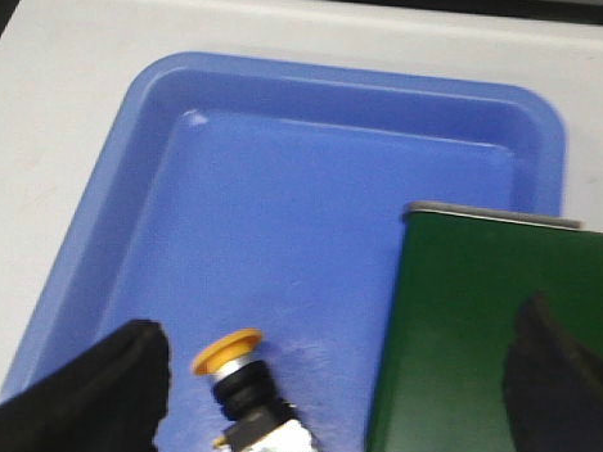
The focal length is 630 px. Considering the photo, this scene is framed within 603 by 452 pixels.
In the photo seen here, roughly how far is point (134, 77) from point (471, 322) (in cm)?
28.4

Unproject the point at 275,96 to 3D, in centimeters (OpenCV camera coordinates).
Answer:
(-1.6, -7.9, 38.7)

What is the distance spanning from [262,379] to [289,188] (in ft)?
0.395

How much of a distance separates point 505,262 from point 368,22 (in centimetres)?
22.2

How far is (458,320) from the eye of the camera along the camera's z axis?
0.883 feet

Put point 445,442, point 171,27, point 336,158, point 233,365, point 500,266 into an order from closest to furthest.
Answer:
1. point 445,442
2. point 500,266
3. point 233,365
4. point 336,158
5. point 171,27

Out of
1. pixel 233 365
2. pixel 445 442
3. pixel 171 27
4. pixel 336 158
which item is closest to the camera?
pixel 445 442

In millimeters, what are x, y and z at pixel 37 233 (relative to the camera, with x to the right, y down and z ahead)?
(-156, 4, 389)

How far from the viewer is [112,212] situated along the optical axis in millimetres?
367

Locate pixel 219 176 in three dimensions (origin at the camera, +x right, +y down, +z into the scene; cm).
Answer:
(-5.0, -3.0, 39.0)

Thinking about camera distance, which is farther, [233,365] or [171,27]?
[171,27]

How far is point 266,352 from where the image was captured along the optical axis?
34.0cm

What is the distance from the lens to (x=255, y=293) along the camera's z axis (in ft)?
1.166

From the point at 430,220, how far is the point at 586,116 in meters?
0.159

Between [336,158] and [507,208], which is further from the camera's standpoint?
[336,158]

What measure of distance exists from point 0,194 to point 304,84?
200 millimetres

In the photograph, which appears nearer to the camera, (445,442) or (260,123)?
(445,442)

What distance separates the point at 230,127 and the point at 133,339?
0.312 metres

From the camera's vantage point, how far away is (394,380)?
0.263 m

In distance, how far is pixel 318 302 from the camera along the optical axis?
347mm

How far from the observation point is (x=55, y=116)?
427 mm

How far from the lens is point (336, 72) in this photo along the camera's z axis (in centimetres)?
37.4

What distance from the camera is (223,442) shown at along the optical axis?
1.051ft
